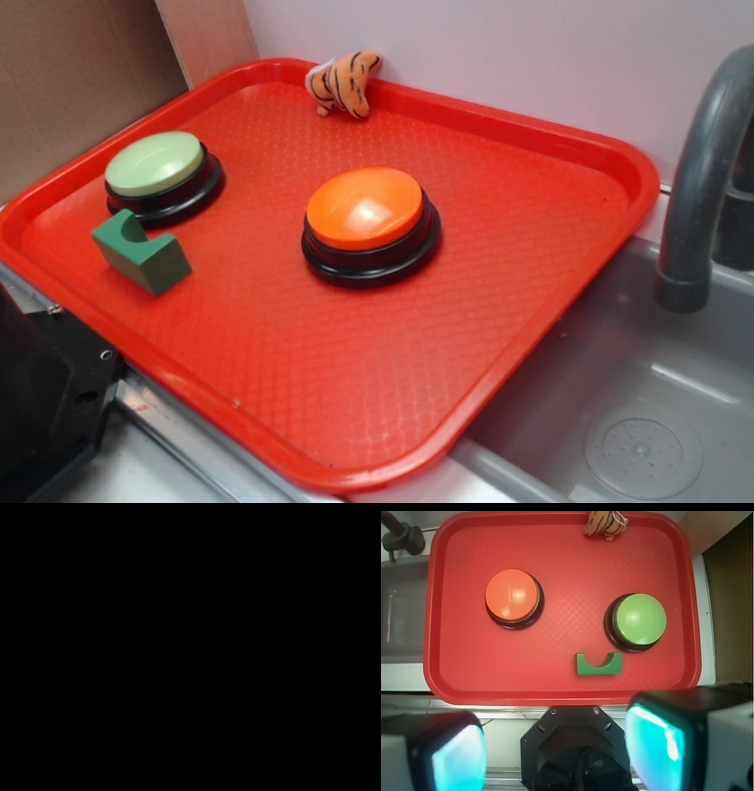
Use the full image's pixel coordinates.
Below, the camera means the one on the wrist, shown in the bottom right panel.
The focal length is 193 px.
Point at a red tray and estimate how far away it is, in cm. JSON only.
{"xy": [562, 686], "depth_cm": 28.7}
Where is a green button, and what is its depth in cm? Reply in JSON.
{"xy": [639, 618], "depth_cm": 25.8}
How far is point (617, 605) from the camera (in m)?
0.268
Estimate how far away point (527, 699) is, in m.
0.270
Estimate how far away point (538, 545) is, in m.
0.299
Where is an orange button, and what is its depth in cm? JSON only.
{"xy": [513, 595], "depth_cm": 25.9}
